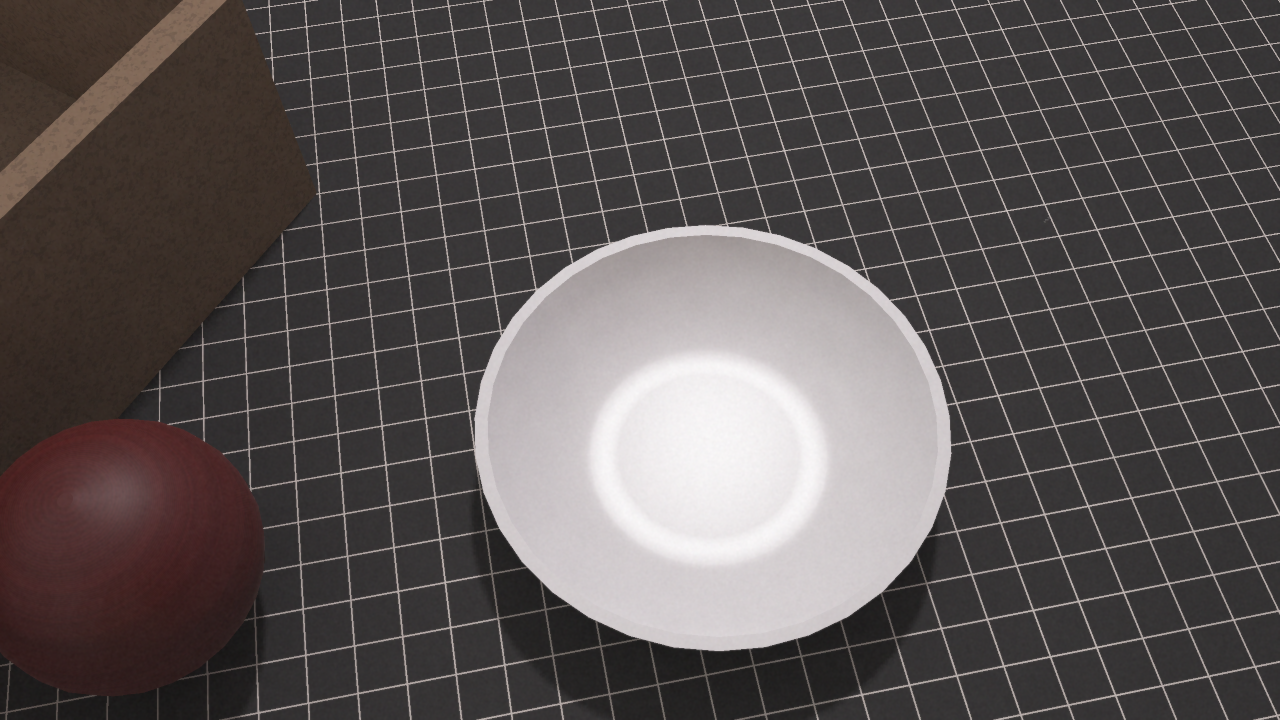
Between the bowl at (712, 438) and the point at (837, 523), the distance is 1.5 inches.
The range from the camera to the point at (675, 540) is 11.2 inches.
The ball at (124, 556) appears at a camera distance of 9.1 inches.
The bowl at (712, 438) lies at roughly 11.7 inches from the camera.
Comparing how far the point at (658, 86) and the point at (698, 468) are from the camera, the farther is the point at (658, 86).
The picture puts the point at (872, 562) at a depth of 10.5 inches.
